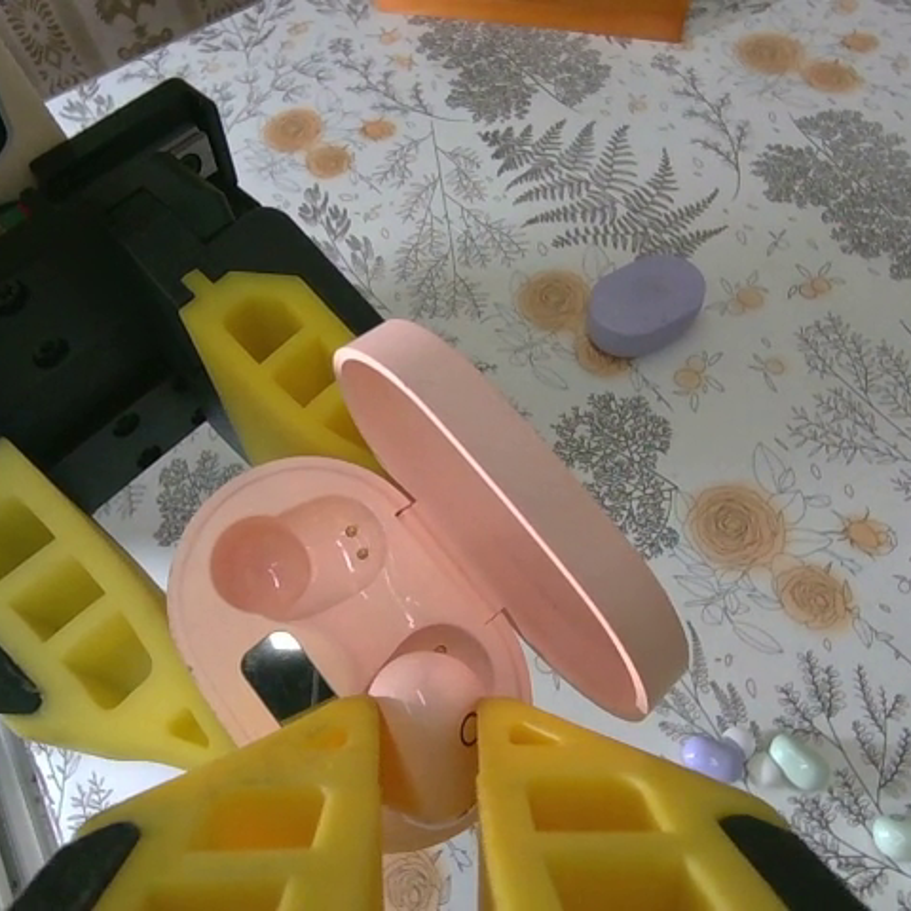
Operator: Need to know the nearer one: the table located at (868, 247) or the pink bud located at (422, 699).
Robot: the pink bud
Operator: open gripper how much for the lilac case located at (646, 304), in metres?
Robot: 0.062 metres
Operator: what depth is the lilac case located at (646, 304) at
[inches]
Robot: 14.0 inches
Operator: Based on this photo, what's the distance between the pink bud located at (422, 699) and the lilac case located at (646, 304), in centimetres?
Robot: 30.6 centimetres
